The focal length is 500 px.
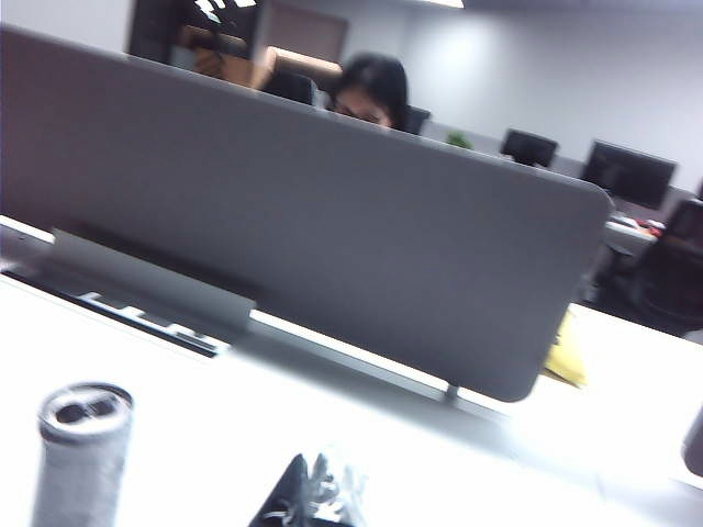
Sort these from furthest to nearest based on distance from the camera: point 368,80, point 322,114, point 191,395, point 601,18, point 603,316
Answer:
point 601,18
point 603,316
point 368,80
point 322,114
point 191,395

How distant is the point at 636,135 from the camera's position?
4694 millimetres

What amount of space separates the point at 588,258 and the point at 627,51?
4940mm

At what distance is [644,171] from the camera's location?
4535 millimetres

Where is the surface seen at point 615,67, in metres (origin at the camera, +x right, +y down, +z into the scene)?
(2.392, -1.806, 4.656)

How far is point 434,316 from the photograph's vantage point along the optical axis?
69.1 cm

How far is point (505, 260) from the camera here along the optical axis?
0.65 m

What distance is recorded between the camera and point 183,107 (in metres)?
0.72

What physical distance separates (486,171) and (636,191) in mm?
4635

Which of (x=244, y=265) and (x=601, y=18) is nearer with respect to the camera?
(x=244, y=265)

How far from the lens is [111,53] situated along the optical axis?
29.31 inches

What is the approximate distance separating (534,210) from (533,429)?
31.1 centimetres

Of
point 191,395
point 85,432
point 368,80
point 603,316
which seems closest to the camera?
point 85,432

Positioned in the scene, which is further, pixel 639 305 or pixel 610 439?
pixel 639 305

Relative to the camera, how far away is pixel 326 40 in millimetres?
5678

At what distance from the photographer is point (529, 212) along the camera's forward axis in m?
0.62

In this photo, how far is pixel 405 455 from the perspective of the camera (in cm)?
57.8

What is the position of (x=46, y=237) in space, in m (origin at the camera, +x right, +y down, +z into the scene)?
(-0.548, -0.043, 0.884)

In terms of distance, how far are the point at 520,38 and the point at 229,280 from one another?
498.2 centimetres

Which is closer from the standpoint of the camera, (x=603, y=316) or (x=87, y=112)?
(x=87, y=112)

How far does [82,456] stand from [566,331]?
2.715ft

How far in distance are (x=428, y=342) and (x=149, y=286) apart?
1.417 ft

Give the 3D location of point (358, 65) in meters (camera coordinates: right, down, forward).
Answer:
(0.002, -0.477, 1.215)
